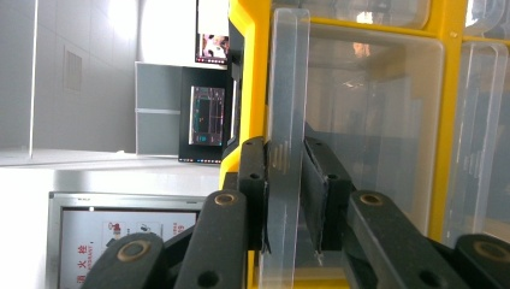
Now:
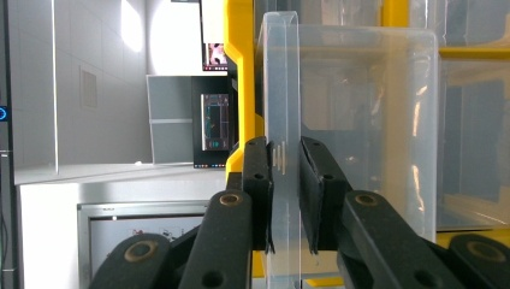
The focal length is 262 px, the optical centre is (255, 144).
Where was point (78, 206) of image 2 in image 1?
[51, 194]
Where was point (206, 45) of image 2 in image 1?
[200, 35]
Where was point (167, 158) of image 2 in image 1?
[151, 149]
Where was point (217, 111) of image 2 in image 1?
[206, 105]
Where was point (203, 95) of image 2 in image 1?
[194, 88]
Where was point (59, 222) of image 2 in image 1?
[28, 209]
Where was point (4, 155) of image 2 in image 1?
out of view
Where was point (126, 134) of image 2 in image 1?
[110, 121]
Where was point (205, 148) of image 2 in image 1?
[191, 142]
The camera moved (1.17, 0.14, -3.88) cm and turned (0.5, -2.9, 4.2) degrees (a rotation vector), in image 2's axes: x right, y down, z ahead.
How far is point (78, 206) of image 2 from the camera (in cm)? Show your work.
Match in image 1: (51, 194)
Lens distortion: small
With the camera's turn undone = (51, 194) rotated by (-0.5, 2.9, -4.2) degrees = (75, 208)
Disparity in x = 75 - 78 = -3 px, too small to triangulate
Depth ≈ 127.8 cm
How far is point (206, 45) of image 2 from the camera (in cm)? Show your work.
Match in image 1: (200, 35)
Lens distortion: small
With the camera's turn undone = (200, 35) rotated by (-0.5, 2.9, -4.2) degrees = (206, 43)
Disparity in y = 43 - 45 = -2 px, too small to triangulate
Depth ≈ 168.0 cm
